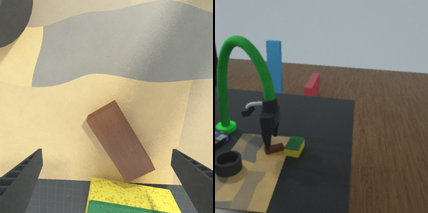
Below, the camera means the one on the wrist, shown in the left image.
What's the camera depth reading for the block at <120, 142>? Answer: approx. 174 mm
I'm trying to tell which is farther from the camera, the surface at <174, 125> or the surface at <196, 18>. Answer: the surface at <174, 125>
I'd like the distance from the camera to the sponge at <129, 203>. Answer: approx. 177 mm
How far off is the surface at <196, 18> from the sponge at <129, 203>? Answer: approx. 182 mm
What's the distance from my viewpoint to the surface at <176, 49>? Answer: approx. 170 mm
Where along the depth axis is the surface at <32, 65>, counting from the camera? Answer: approx. 171 mm
How far is the surface at <144, 108> from me, looking through this camera? Answer: approx. 185 mm
